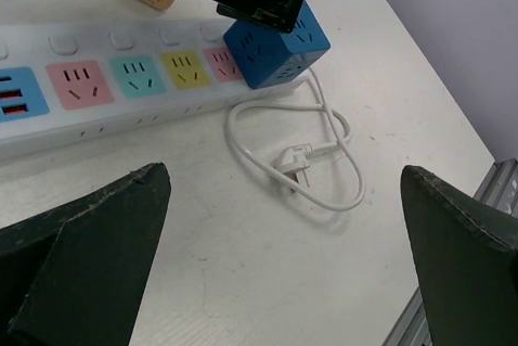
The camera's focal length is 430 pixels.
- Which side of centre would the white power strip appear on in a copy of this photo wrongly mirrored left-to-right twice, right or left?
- Left
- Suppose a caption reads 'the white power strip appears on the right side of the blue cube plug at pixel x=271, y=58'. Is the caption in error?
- Yes
